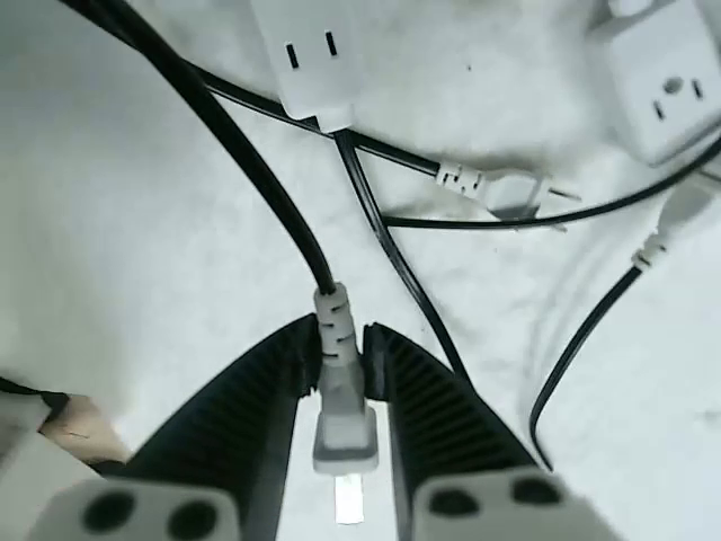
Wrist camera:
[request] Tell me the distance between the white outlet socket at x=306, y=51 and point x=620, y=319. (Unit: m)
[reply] Estimated: 0.169m.
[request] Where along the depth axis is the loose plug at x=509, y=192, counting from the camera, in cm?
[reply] It's 18.2cm away.
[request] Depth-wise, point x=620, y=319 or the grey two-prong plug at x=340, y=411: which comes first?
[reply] Should be the grey two-prong plug at x=340, y=411.
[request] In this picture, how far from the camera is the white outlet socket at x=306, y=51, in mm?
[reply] Close to 150mm.
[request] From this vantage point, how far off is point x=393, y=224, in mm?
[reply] Its depth is about 193mm.
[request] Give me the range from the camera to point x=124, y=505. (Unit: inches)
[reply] Its depth is about 2.9in.
